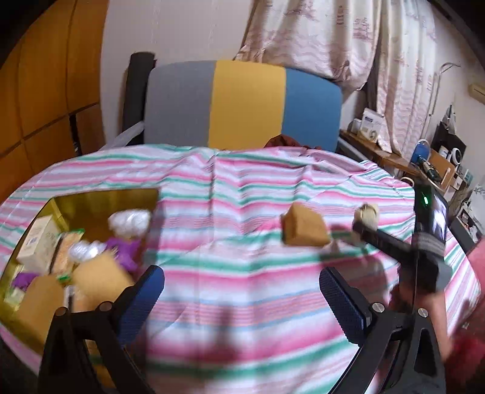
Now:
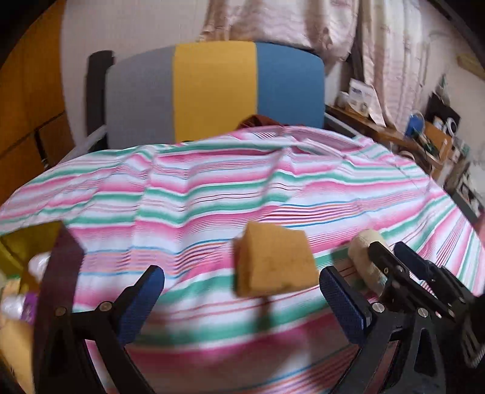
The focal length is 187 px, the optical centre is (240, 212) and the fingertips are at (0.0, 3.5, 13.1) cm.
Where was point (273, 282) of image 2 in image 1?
[308, 233]
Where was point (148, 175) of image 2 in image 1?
[211, 170]
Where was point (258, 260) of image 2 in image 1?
[300, 220]
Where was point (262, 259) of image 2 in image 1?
[303, 220]
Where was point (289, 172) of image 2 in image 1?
[310, 182]
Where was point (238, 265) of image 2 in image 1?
[285, 228]
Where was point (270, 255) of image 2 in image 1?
[305, 220]
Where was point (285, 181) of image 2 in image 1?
[308, 187]
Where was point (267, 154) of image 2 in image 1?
[294, 168]
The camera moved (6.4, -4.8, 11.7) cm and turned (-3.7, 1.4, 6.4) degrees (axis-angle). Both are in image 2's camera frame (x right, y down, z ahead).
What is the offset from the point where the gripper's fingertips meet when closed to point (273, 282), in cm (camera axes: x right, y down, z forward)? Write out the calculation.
Same point in image 1: (308, 233)
Lens distortion: small
With the camera's turn undone = (308, 233) rotated by (3.7, -1.4, -6.4) degrees = (304, 213)
Parallax in y = 213 - 282 = -69 px
Pixels from centre = 213 - 212 = 1 px
Depth = (focal length × move down - pixels from centre × move ahead) / parallax = (187 × (-4.8) - 1 × 11.7) / (-69) = (-897.6 - 11.7) / (-69) = -909.3 / (-69) = 13.2 cm
Right of the camera ≈ 2.5 cm
Down from the camera ≈ 5.3 cm
From the fingertips = (right, down, depth) - fingertips = (2.5, 5.3, 13.2) - (0.0, 3.5, 13.1) = (2.5, 1.8, 0.1) cm
Is that point where the fingertips would close? maybe
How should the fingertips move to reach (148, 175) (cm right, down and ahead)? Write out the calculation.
Same point in image 1: (211, 170)
Lens distortion: too large to triangulate
Depth ≈ 26.1 cm
Right of the camera ≈ -14.4 cm
Down from the camera ≈ -5.6 cm
From the fingertips = (right, down, depth) - fingertips = (-14.4, -5.6, 26.1) - (0.0, 3.5, 13.1) = (-14.4, -9.1, 13.0) cm
Is that point where the fingertips would close? no
